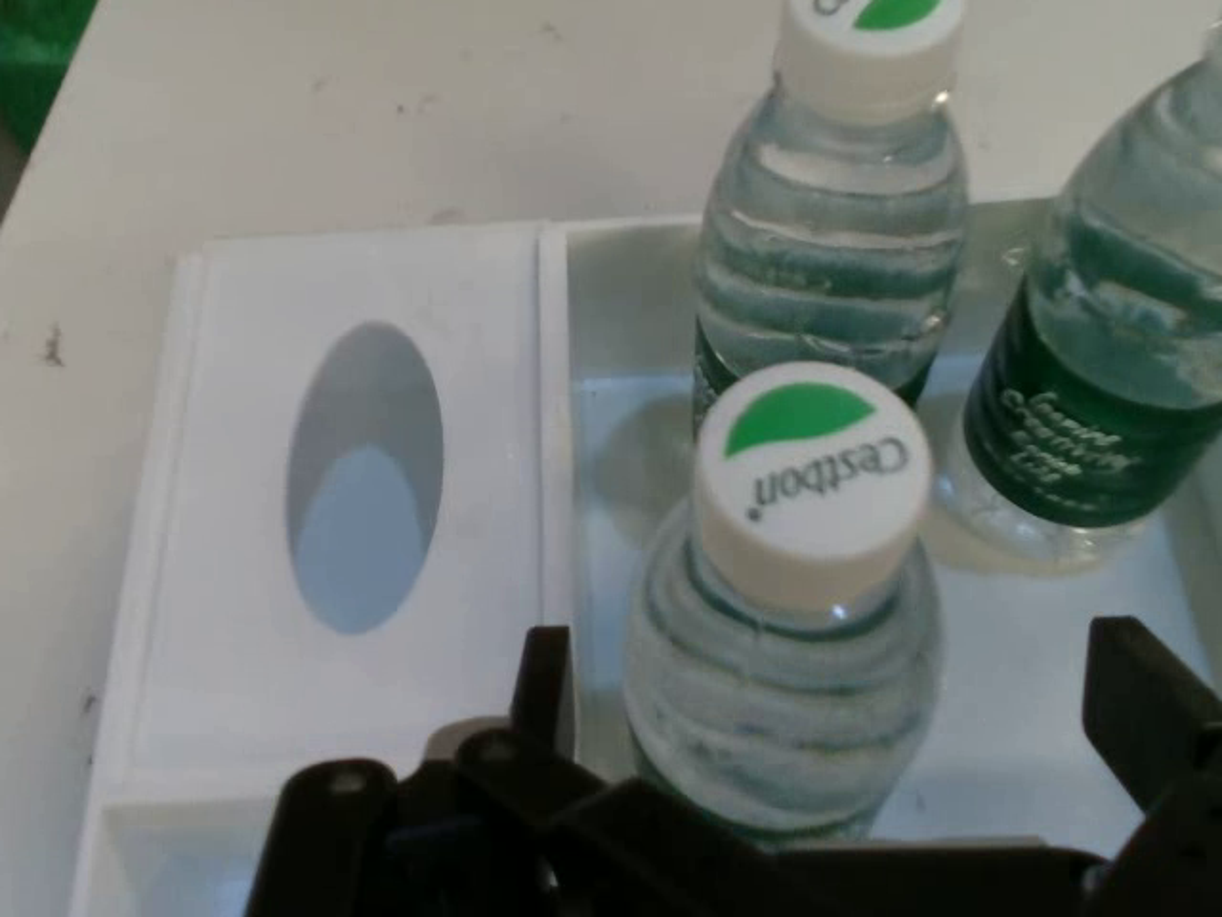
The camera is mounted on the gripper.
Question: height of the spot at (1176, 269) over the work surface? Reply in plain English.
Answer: Its height is 134 millimeters.

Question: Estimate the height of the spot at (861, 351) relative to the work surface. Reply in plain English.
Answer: Its height is 113 millimeters.

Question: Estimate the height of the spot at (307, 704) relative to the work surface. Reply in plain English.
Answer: It's 78 millimeters up.

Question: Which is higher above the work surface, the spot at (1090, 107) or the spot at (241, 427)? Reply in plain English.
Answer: The spot at (241, 427) is higher.

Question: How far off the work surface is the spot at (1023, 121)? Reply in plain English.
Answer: It's 0 millimeters up.

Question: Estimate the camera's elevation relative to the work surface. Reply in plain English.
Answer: It's 325 millimeters up.

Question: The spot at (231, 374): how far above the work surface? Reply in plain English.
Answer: It's 78 millimeters up.

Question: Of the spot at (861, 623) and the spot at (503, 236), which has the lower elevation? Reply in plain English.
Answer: The spot at (503, 236) is lower.

